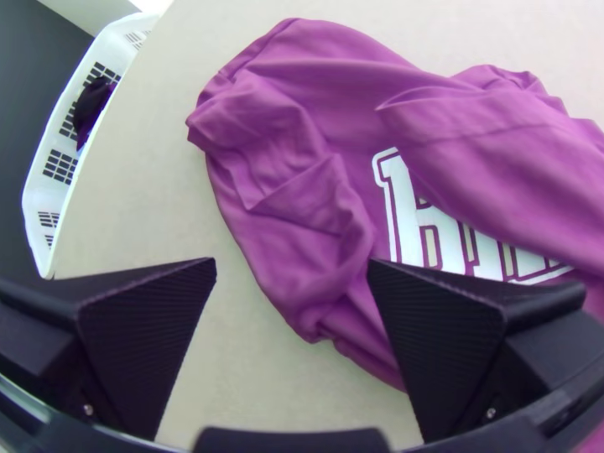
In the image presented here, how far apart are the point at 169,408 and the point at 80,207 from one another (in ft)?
0.99

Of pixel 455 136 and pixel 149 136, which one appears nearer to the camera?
pixel 455 136

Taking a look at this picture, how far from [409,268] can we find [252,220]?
119mm

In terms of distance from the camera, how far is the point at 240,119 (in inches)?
6.99

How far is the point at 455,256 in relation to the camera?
0.13 m

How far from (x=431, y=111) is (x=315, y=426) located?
20.9cm

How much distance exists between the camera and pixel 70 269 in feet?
1.07

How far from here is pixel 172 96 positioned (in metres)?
0.27

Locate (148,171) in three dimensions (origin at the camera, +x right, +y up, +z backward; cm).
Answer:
(-16.1, 5.4, -26.7)

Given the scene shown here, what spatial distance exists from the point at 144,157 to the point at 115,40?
1.935ft

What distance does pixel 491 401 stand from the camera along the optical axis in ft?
0.15

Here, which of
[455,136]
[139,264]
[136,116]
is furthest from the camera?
[136,116]

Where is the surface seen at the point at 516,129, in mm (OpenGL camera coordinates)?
(105, 43, -106)

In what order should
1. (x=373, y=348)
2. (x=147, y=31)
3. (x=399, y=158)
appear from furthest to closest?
(x=147, y=31), (x=399, y=158), (x=373, y=348)

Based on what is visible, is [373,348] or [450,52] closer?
[373,348]

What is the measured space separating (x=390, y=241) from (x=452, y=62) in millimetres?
138

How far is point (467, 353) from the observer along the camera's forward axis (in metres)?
0.06

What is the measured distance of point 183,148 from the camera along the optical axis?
25.0cm

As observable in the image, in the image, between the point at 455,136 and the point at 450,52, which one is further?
the point at 450,52

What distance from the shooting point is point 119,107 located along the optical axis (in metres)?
0.32

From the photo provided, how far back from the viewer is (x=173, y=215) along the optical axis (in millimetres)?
242

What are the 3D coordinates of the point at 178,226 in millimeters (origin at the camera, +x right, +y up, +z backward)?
(-108, -2, -237)

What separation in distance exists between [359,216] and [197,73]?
0.24 m
